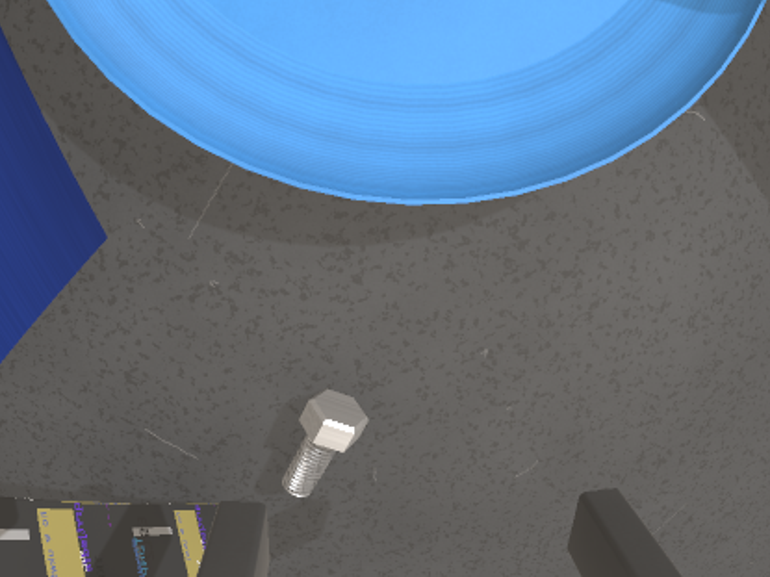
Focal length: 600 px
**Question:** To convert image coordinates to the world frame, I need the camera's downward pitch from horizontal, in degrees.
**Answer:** 63 degrees

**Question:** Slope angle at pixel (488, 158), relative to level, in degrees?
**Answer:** 33 degrees

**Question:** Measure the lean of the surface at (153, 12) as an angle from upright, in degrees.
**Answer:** 66 degrees

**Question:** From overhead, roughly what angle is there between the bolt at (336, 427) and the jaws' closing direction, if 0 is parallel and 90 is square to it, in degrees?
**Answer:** 68 degrees

